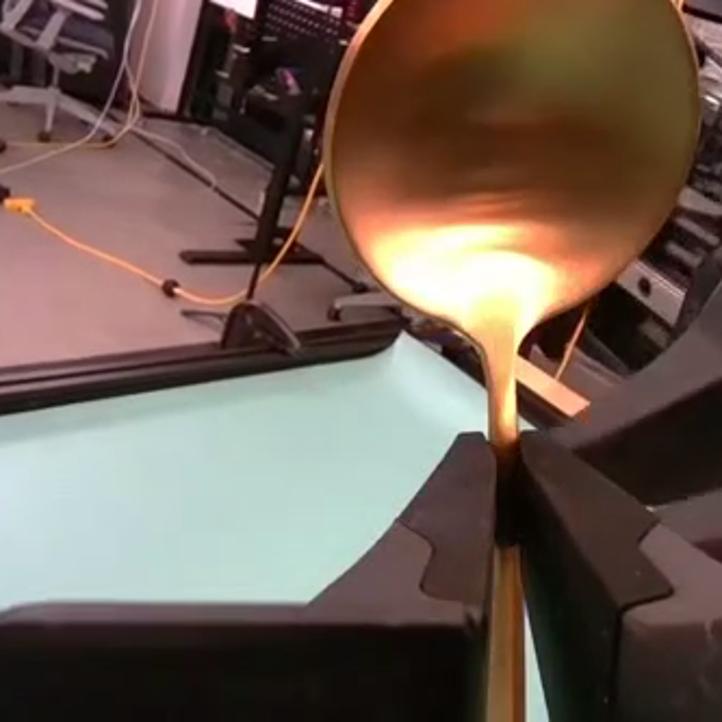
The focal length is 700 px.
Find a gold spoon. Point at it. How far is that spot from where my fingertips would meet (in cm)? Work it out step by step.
Where the fingertips would meet: at (499, 461), depth ≈ 11.0 cm
Gold spoon: at (510, 122), depth ≈ 10.8 cm
Forward = object depth − fingertip depth = 10.8 − 11.0 = -0.2 cm
Right of the fingertips ≈ 0.2 cm
Down from the fingertips ≈ -5.2 cm
Distance = √(forward² + right² + down²) = √((-0.2)² + 0.2² + (-5.2)²) = 5.2 cm
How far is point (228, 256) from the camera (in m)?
3.009
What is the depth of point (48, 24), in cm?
348.9
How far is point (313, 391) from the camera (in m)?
0.600
